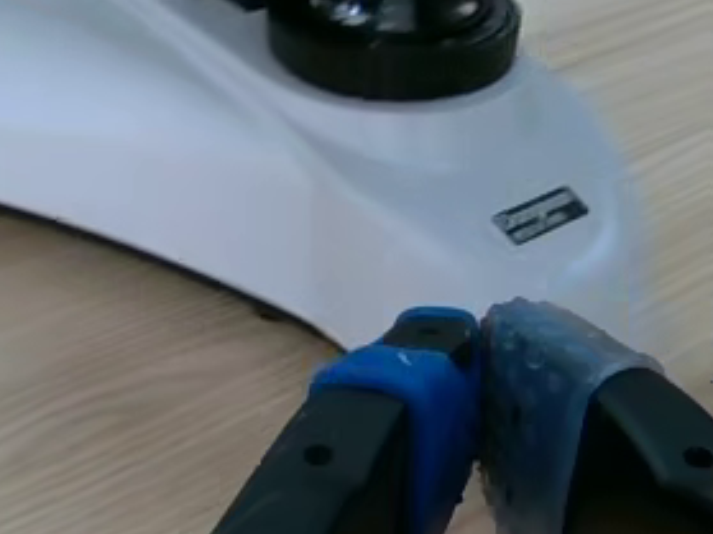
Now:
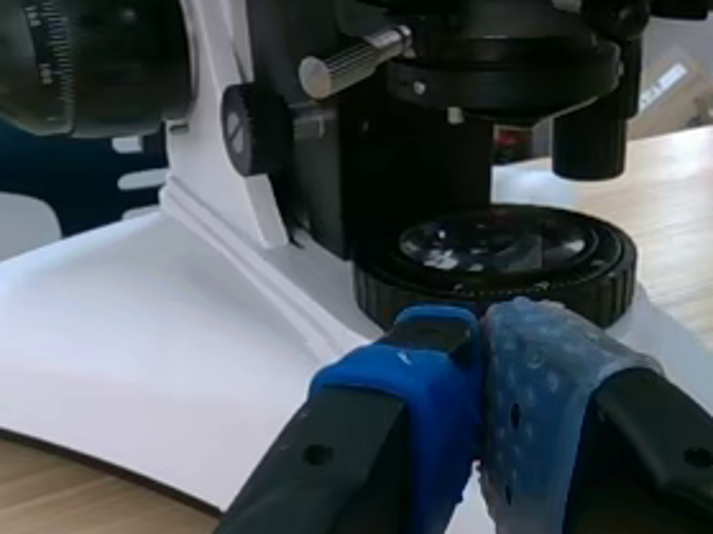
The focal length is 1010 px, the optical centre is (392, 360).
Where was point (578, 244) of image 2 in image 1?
[471, 5]
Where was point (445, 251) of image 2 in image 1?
[353, 7]
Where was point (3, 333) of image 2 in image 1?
out of view
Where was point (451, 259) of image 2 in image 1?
[358, 15]
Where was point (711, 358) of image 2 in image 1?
[578, 107]
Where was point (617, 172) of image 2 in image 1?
out of view
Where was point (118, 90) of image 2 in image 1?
out of view
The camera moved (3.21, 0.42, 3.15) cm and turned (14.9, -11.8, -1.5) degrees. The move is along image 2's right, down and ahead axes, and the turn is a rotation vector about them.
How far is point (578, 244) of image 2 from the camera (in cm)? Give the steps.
Match in image 1: (471, 5)
Lens distortion: small
Without the rotation = (471, 5) rotated by (-14.9, 11.8, 1.5) degrees = (683, 279)
Parallax in x = 683 - 578 = 105 px
Pixels from centre = 683 - 392 = 291 px
Depth = (focal length · move right - pixels from centre · move ahead) / parallax = (1010 · 3.21 - 291 · 3.15) / 105 = (3242.1 - 916.65) / 105 = 2325.45 / 105 = 22.1 cm
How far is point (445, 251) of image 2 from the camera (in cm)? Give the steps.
Match in image 1: (353, 7)
Lens distortion: small
Without the rotation = (353, 7) rotated by (-14.9, 11.8, 1.5) degrees = (566, 283)
Parallax in x = 566 - 445 = 121 px
Pixels from centre = 566 - 392 = 174 px
Depth = (focal length · move right - pixels from centre · move ahead) / parallax = (1010 · 3.21 - 174 · 3.15) / 121 = (3242.1 - 548.1) / 121 = 2694 / 121 = 22.3 cm
